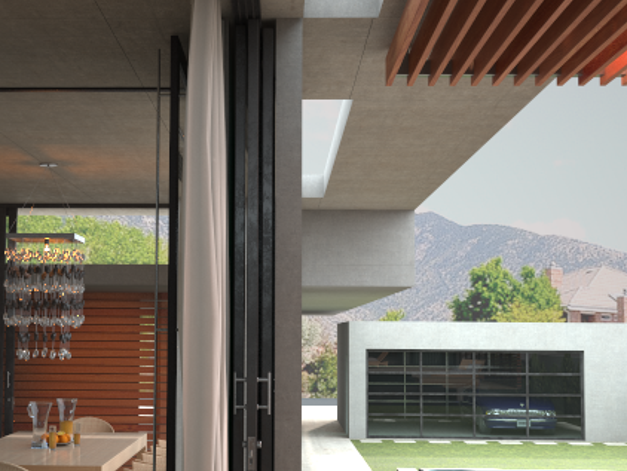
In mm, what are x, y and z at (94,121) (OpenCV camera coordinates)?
(-1559, -815, 9248)

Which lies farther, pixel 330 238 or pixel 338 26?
pixel 330 238

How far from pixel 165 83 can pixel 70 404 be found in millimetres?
44193

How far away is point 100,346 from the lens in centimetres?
1876

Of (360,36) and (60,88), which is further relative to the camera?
(60,88)

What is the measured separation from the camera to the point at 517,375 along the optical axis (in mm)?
31683

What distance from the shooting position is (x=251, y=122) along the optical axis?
6026 mm

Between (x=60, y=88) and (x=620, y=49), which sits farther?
(x=60, y=88)

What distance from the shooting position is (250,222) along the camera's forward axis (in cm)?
599

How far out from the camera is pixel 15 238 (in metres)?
11.5

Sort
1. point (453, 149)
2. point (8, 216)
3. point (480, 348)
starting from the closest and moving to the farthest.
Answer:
point (453, 149) < point (8, 216) < point (480, 348)

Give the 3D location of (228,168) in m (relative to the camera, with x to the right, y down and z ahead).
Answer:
(-0.41, -0.32, 6.21)

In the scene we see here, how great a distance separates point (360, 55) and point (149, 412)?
12.4 metres

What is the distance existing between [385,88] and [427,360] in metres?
24.0

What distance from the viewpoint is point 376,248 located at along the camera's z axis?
52.1 feet

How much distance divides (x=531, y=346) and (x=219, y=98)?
26634 millimetres

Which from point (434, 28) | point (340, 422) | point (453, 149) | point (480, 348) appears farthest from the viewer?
point (340, 422)

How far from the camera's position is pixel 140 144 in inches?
411

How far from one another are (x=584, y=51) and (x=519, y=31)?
372mm

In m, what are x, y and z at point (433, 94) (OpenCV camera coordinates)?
(0.74, -0.88, 8.27)

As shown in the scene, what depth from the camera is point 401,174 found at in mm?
12412

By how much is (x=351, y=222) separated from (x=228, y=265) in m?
9.86

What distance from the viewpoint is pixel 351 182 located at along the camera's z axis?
42.7 ft
